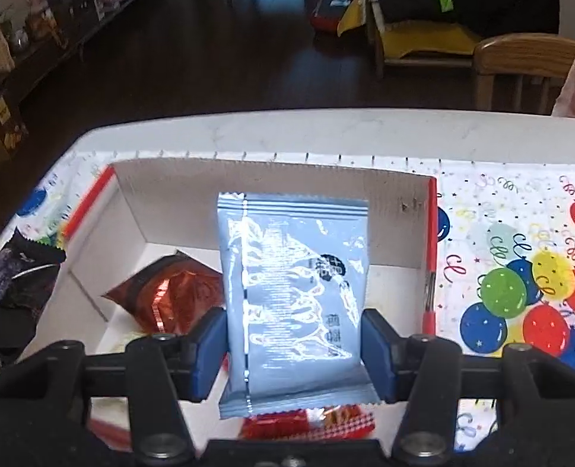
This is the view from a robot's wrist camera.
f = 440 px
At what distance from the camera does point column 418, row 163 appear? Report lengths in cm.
Approximately 47.7 centimeters.
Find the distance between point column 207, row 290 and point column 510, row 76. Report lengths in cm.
Approximately 66.9 centimeters.
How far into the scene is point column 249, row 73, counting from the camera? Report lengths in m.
Approximately 2.228 meters.
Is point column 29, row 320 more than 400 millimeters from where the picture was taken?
No.
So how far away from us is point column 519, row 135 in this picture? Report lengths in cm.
Approximately 48.8 centimeters.
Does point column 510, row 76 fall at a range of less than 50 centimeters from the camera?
No.
